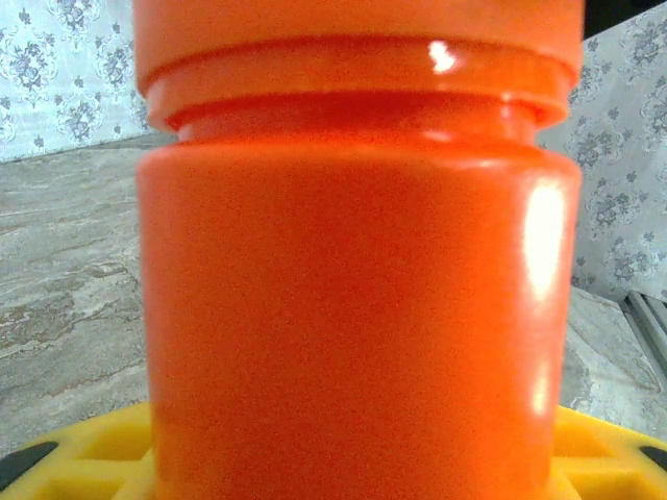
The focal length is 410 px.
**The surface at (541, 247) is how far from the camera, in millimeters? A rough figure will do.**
It's roughly 46 mm from the lens.

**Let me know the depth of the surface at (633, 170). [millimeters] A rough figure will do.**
Depth: 523 mm.

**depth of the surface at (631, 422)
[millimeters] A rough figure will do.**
330 mm, roughly.

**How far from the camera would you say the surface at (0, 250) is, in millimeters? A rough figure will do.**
Roughly 319 mm.

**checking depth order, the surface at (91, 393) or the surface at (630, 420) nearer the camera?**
The surface at (91, 393), I think.

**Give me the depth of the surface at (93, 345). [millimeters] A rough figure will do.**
263 mm.

